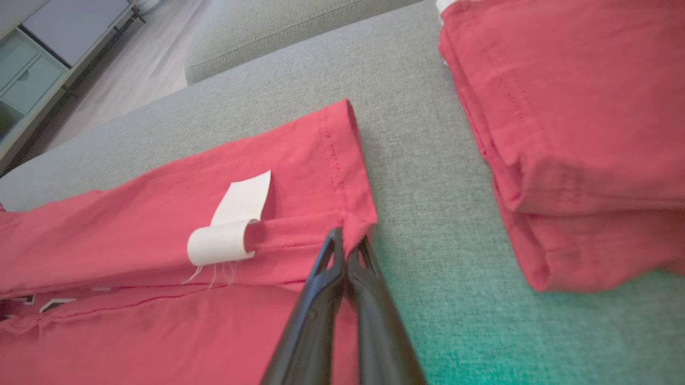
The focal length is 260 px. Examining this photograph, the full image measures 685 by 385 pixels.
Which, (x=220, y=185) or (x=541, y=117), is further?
(x=220, y=185)

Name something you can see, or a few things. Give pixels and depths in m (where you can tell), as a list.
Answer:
- white label (229, 224): 0.115 m
- cabinet (31, 75)
- garment (160, 224): 0.144 m

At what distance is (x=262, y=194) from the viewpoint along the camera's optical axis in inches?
5.15

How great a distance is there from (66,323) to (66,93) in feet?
8.629

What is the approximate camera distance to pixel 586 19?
102mm

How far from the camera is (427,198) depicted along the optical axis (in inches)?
4.72

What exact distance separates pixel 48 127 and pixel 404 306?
269.6 centimetres

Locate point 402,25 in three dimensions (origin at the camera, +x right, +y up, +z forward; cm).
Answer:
(4.8, 15.2, 20.9)

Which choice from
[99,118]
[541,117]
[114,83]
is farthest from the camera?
[114,83]

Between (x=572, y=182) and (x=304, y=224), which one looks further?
(x=304, y=224)

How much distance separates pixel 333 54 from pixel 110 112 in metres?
1.828

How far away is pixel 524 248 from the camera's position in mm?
95

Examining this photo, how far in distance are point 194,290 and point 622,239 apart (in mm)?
169

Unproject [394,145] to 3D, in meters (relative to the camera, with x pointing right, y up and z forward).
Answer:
(0.027, 0.036, 0.140)

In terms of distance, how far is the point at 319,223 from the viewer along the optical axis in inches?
4.52

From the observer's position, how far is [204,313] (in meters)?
0.121

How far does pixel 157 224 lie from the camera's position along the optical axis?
144 millimetres

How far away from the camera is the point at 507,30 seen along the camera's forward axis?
0.123 metres
